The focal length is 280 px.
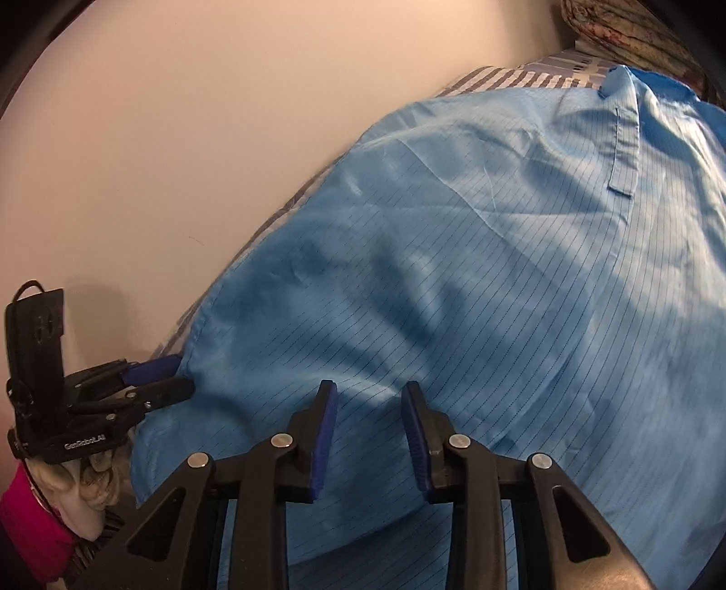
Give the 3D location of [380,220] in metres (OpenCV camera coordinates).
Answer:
(0.010, -0.059, 0.174)

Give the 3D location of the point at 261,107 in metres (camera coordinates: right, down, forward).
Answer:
(-0.103, -0.204, 0.211)

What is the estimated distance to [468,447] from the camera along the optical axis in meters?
0.072

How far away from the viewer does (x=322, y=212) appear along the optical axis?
18.9cm

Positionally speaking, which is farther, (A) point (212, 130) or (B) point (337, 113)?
(B) point (337, 113)

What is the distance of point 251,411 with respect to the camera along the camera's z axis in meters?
0.145

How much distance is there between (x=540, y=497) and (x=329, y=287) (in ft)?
0.489

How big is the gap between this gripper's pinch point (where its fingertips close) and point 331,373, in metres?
0.022

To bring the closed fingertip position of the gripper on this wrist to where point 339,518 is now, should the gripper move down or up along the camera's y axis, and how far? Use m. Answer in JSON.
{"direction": "down", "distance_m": 0.059}

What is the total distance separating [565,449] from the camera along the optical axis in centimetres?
8.5

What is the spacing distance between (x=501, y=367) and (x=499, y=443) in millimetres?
33

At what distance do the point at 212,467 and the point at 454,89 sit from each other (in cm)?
45.9

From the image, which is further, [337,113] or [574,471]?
[337,113]

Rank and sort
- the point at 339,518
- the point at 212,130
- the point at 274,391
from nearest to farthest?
the point at 339,518 < the point at 274,391 < the point at 212,130

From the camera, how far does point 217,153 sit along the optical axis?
0.213 metres

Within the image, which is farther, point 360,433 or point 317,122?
point 317,122

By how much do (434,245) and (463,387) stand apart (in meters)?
0.081

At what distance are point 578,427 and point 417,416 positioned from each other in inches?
2.99

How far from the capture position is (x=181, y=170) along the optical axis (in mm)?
199

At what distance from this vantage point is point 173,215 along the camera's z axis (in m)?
0.217

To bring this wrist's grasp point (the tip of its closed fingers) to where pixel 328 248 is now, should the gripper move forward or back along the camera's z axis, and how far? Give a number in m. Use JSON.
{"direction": "forward", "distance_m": 0.046}

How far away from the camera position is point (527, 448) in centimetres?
9.3

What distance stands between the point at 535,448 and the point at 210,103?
13.63 inches

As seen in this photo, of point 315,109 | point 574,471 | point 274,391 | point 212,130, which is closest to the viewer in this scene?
point 574,471

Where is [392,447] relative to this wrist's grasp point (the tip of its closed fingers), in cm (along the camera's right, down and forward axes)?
(1.1, 2.5, -1.5)

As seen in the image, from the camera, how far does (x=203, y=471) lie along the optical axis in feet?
0.194

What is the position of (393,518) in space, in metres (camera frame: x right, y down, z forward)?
(0.013, 0.090, 0.096)
